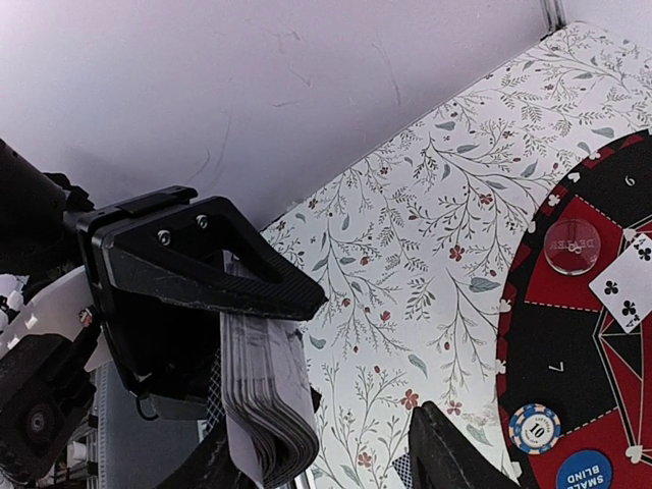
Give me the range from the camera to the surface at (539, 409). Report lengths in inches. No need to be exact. The depth is 9 inches.
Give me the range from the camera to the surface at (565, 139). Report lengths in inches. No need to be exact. The depth is 13 inches.
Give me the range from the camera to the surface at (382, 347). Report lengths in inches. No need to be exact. The depth is 14 inches.
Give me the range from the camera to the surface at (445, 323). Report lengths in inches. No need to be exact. The depth is 13 inches.
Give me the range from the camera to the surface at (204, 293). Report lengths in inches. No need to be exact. The depth is 4 inches.
